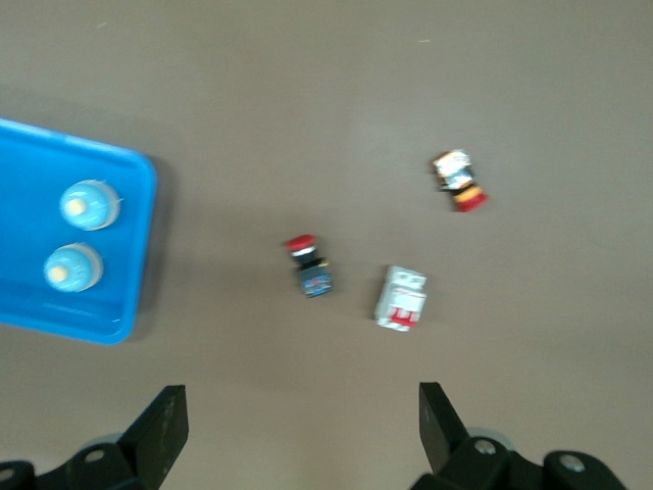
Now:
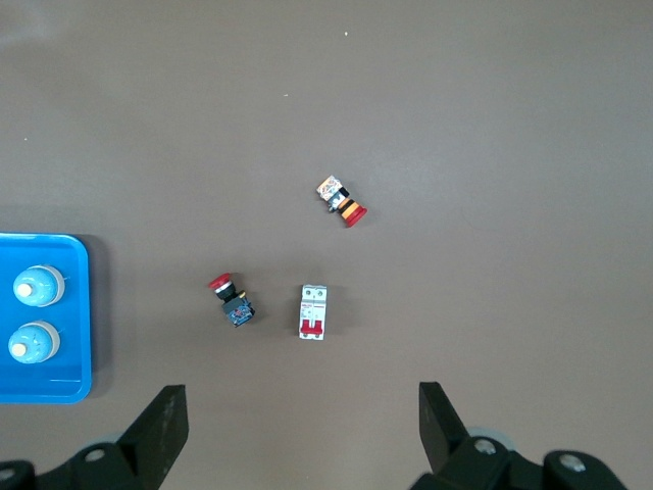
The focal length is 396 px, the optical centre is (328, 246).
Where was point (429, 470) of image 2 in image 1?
on the gripper
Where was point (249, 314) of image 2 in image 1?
[327, 287]
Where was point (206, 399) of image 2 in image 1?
[254, 367]
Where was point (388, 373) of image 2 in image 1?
[458, 377]
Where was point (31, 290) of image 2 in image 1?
[82, 209]
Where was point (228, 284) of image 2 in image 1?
[310, 249]
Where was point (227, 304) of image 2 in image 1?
[304, 271]
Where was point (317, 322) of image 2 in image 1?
[409, 312]
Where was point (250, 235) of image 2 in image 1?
[345, 197]
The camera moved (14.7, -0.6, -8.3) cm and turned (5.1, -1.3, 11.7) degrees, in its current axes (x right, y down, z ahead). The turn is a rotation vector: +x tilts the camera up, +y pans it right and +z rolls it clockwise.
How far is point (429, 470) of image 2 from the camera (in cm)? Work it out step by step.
Same point in image 1: it moves with the camera, so can't triangulate
Estimated depth ≈ 65.0 cm
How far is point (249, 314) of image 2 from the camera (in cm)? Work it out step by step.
Same point in image 1: (327, 287)
Lens distortion: small
Corrected for the turn = (327, 287) rotated by (-5.1, 1.3, -11.7) degrees = (348, 321)
Shift in x = 348 − 249 = 99 px
Pixels from centre = 348 − 328 = 20 px
Depth = (focal length × move right − pixels from centre × move ahead) / shift = (396 × 14.7 − 20 × (-8.3)) / 99 = (5821.2 − (-166)) / 99 = 5987.2 / 99 = 60.5 cm
